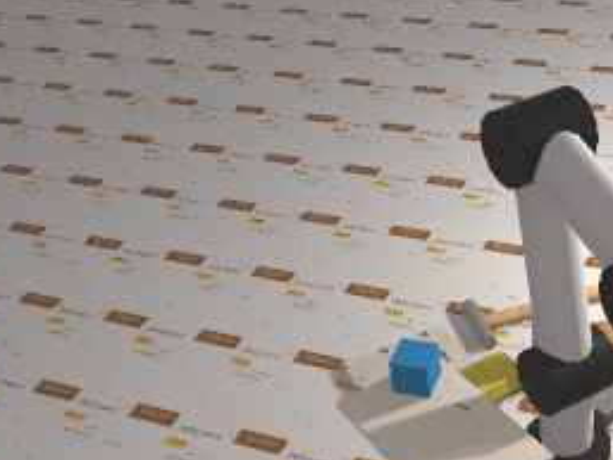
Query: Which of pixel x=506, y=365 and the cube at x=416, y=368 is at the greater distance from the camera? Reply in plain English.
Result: Pixel x=506, y=365 is further.
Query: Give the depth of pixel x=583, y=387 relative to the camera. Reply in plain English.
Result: It's about 4.0 ft away.
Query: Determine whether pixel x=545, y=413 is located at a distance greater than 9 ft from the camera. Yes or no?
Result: no
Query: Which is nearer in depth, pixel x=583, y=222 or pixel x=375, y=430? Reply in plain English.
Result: Pixel x=583, y=222 is the nearer one.
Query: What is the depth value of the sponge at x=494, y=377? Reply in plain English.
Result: The sponge at x=494, y=377 sits about 4.7 ft away.
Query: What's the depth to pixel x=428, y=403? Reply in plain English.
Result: Pixel x=428, y=403 sits about 4.2 ft away.
